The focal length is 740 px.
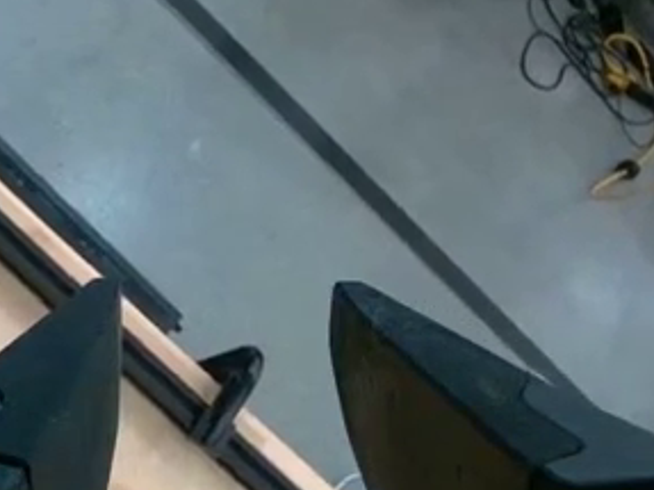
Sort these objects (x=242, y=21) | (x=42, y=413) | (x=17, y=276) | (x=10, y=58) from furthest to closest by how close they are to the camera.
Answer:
(x=242, y=21) > (x=10, y=58) > (x=17, y=276) > (x=42, y=413)

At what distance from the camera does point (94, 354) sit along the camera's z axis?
0.079 metres

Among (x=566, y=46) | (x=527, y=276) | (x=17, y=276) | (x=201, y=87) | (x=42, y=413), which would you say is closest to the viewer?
(x=42, y=413)

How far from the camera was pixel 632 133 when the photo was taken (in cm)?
267.4

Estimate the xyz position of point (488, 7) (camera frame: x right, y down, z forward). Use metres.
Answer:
(0.501, -0.758, 2.457)

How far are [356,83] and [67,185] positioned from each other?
893 mm

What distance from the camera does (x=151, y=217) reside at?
148.8cm

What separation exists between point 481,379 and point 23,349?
48 mm

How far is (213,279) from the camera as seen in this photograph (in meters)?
1.532

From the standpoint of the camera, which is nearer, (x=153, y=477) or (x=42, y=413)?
(x=42, y=413)

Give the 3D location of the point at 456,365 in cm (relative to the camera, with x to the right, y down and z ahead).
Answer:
(1.3, 1.2, 8.2)

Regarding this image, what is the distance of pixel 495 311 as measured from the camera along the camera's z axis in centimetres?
201.1

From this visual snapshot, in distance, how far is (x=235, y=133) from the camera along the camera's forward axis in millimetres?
1694

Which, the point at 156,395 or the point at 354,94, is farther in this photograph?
the point at 354,94

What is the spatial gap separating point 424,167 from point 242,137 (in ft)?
1.837

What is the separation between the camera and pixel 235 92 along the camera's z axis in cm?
173.2

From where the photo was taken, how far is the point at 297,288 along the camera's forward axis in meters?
1.655

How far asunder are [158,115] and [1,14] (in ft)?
1.292

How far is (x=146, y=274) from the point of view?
143.8 centimetres

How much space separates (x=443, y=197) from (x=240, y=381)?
159.9 centimetres

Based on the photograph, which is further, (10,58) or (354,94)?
(354,94)

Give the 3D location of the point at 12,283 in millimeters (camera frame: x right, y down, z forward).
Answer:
(-205, 26, 458)

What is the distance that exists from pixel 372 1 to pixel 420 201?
614 millimetres
